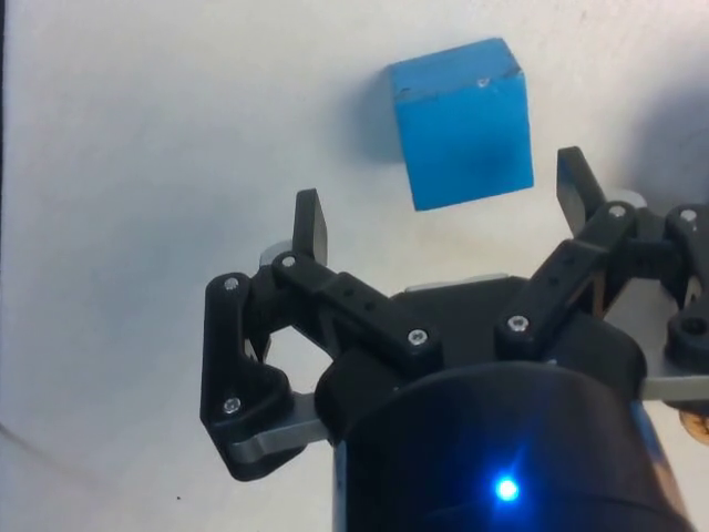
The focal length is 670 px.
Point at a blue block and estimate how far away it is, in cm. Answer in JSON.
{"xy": [459, 96], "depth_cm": 25.6}
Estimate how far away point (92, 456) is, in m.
0.45
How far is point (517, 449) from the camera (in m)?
0.10
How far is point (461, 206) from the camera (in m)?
0.34
